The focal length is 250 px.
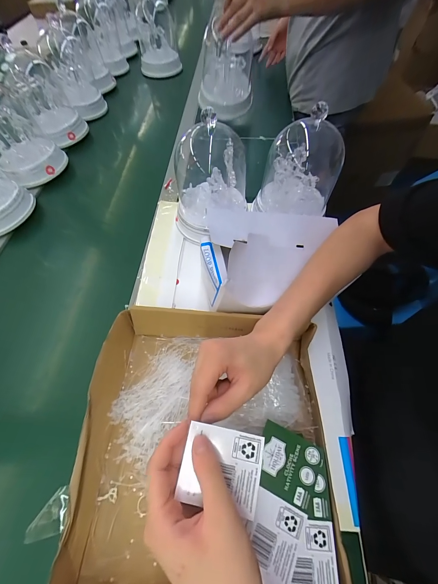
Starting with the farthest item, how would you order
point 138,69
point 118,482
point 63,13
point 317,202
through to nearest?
1. point 138,69
2. point 63,13
3. point 317,202
4. point 118,482

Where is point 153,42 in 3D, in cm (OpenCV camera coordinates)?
(-21.9, -83.2, 82.2)

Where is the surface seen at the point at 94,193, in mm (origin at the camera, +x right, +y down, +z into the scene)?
(-460, -366, 915)

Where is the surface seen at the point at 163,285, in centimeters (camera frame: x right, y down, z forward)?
(-10.2, -1.1, 45.6)

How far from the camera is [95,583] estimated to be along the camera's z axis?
0.849 ft

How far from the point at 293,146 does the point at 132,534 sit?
587 millimetres

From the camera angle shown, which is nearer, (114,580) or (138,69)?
(114,580)

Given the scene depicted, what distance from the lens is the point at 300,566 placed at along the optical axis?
0.772ft

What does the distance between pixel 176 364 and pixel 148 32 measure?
41.76 inches

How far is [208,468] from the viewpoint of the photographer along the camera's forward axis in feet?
0.660

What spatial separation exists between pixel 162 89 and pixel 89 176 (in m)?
0.402

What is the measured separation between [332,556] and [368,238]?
35.8cm

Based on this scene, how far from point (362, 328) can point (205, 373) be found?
0.594m

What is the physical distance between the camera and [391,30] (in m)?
0.672

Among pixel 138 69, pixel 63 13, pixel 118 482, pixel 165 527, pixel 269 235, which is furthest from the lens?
pixel 138 69

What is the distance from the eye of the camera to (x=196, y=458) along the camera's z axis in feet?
0.686

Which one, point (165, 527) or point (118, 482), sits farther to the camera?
point (118, 482)

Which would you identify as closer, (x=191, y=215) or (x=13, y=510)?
(x=191, y=215)

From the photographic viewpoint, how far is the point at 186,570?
0.550ft

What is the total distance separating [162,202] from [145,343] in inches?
12.86

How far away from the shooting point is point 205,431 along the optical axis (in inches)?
8.90

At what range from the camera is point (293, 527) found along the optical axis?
0.814 ft

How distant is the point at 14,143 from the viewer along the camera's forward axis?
22.70 inches
